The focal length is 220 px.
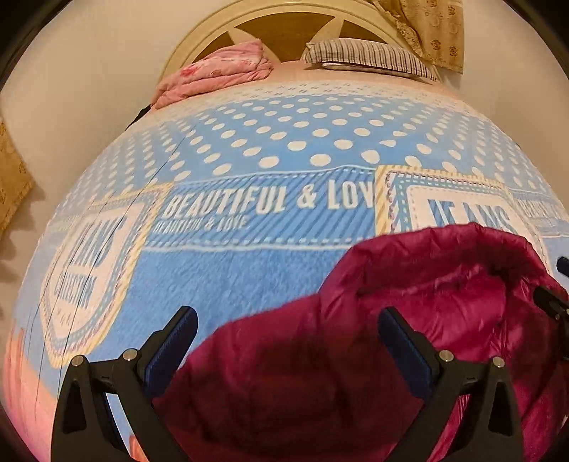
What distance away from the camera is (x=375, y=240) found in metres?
0.130

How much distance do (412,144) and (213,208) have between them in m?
0.335

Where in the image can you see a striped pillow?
(366, 55)

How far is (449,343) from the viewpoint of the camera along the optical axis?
0.118 metres

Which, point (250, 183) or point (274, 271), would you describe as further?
point (250, 183)

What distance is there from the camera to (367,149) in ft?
0.976

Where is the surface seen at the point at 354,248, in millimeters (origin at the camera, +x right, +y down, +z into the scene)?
(41, 2, 127)

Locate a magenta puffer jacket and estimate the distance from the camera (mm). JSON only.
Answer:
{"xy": [427, 284], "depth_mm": 145}

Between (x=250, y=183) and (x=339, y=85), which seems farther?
(x=339, y=85)

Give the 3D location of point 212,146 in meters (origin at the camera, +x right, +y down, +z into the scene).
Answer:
(-0.139, -0.185, 0.366)

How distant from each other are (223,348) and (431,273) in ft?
0.524

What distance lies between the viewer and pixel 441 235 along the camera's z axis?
0.130 metres

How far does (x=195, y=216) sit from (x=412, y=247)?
23.4cm

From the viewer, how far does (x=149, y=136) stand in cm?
50.3

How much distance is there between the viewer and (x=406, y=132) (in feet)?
1.082

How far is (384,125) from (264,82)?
577mm

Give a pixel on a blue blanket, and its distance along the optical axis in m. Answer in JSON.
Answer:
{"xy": [249, 142], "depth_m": 0.350}

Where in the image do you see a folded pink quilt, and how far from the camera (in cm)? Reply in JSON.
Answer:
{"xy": [217, 75], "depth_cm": 69.3}

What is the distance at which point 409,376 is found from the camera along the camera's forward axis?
65 mm

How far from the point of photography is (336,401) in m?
0.099

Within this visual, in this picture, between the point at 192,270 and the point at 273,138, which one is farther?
the point at 273,138
